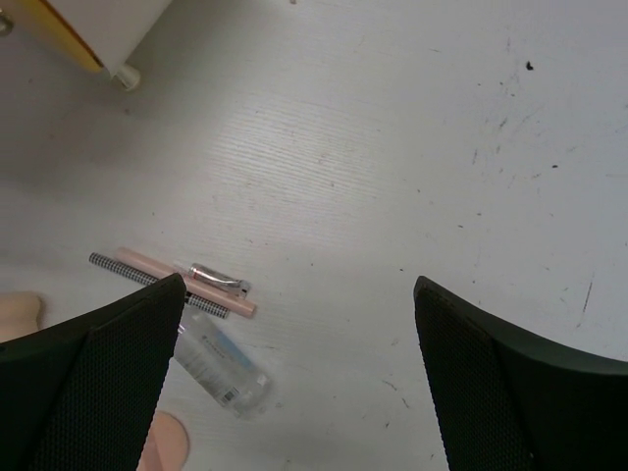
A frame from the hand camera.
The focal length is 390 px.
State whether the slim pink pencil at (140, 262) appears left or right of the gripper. left
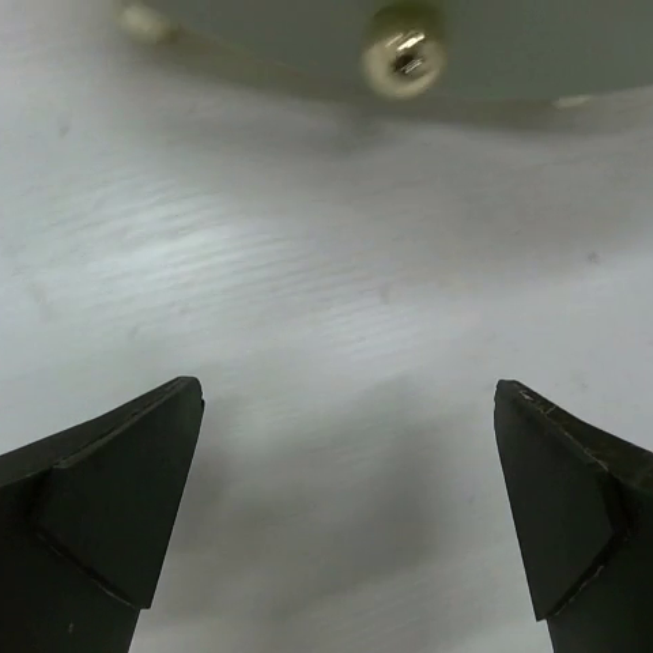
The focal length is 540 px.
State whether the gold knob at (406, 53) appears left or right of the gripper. right
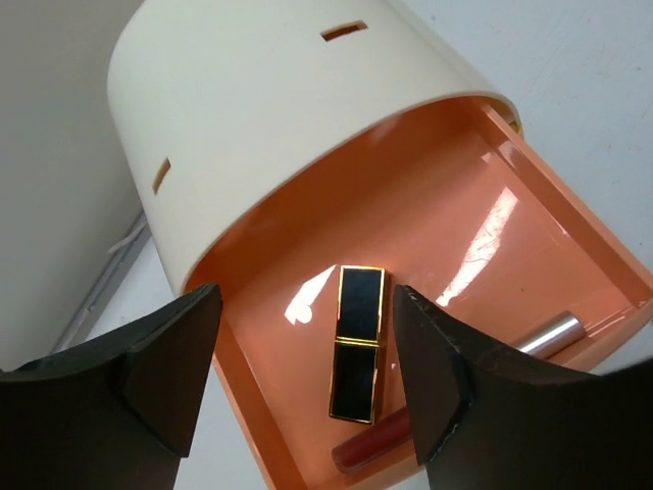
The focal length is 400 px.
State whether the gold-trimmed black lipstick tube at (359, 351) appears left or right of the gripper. right
